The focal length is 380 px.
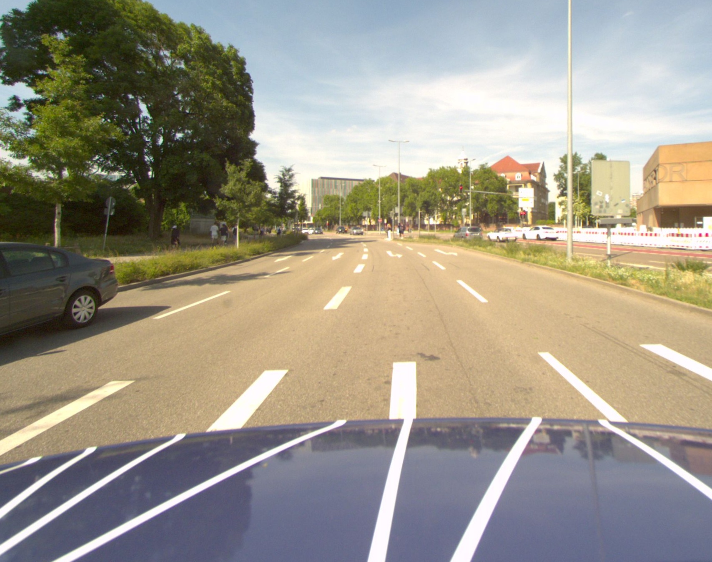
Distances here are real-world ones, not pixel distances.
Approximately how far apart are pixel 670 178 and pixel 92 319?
34.6m

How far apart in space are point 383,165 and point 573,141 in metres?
56.8

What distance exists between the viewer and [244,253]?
2036 cm

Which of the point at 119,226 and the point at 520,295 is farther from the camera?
the point at 119,226

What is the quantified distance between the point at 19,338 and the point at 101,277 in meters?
1.66

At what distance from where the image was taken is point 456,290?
9.46m

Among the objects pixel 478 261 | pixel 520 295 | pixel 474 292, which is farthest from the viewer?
pixel 478 261

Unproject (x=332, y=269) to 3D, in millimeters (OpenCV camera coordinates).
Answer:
(-864, -531, 15929)

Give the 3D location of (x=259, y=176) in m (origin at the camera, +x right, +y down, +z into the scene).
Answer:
(-8.30, -9.35, 34.42)

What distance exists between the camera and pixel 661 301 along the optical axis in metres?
6.33

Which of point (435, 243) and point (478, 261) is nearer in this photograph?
point (478, 261)

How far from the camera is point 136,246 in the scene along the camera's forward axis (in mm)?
26567

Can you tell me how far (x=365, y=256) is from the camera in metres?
21.6

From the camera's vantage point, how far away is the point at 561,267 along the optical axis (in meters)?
11.3

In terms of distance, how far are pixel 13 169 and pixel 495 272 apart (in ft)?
43.3

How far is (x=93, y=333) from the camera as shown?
23.9 ft

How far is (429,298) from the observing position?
8657 mm

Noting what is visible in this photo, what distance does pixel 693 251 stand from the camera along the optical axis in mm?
19705

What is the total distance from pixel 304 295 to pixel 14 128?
7473 mm

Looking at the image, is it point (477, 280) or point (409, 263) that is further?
point (409, 263)

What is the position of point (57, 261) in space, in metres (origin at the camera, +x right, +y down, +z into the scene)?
(-4.59, -0.36, 6.71)

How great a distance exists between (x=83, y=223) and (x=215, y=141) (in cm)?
1696

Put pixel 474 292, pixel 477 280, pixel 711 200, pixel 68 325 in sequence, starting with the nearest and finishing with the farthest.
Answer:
pixel 68 325
pixel 474 292
pixel 477 280
pixel 711 200
